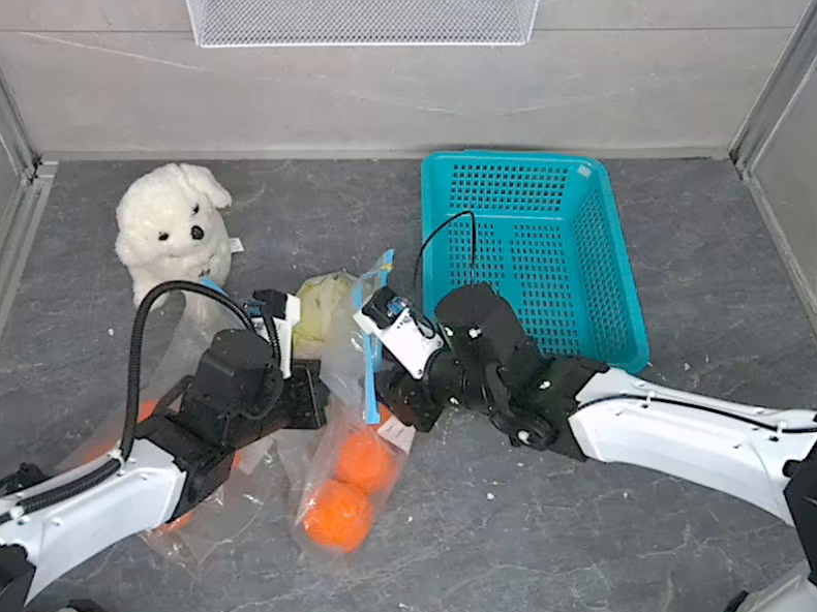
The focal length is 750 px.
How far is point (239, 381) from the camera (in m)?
0.679
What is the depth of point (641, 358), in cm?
88.4
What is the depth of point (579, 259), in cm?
107.5
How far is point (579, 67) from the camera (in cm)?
113.3
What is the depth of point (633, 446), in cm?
57.7
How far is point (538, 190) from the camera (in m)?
1.118
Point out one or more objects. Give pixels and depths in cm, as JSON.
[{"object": "orange one right bag", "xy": [361, 463], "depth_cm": 83.9}]
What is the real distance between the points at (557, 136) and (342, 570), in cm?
75.7
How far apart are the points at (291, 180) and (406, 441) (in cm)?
50.5
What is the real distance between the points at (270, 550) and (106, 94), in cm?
71.8
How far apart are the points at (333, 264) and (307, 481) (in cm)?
35.6
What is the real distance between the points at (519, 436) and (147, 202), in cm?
50.8
